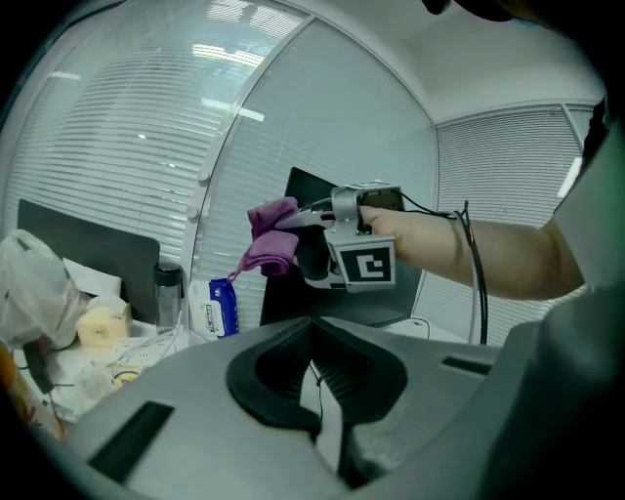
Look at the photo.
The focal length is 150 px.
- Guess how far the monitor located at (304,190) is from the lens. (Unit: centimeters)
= 28.5
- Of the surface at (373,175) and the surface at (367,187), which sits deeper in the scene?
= surface at (373,175)
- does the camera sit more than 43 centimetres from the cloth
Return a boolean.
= false
